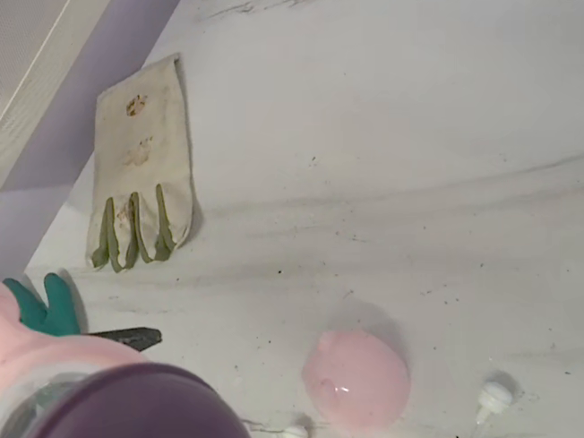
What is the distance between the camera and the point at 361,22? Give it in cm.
It's about 62.7 cm away.

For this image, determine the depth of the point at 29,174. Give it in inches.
That's 28.0 in.

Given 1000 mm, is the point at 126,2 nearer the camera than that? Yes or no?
Yes.

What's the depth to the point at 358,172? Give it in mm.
557 mm.

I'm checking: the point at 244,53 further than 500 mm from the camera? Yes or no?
Yes.

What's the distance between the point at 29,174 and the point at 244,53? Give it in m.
Roughly 0.294 m in a straight line.

